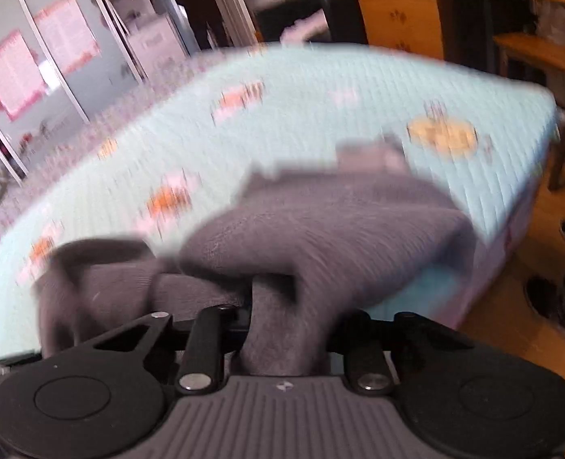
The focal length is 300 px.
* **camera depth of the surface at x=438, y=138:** 28.6 cm
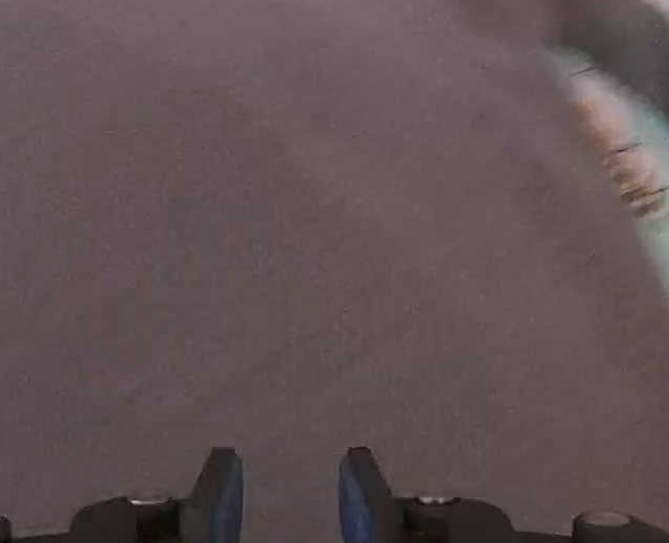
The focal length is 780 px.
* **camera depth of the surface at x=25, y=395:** 16.4 cm
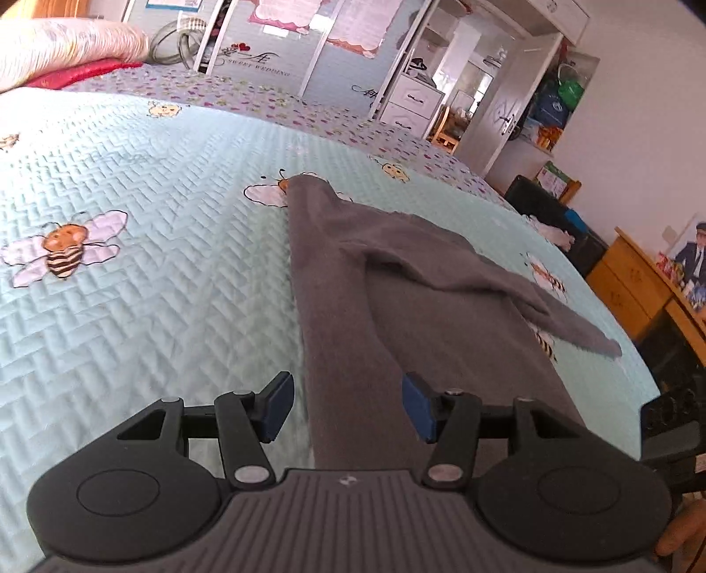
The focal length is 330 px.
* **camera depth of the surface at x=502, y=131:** 225.0 cm
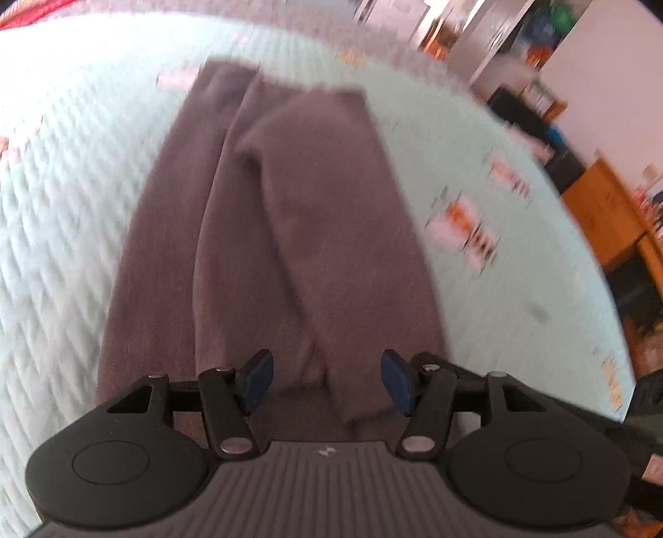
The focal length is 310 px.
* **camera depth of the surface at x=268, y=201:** 20.3 cm
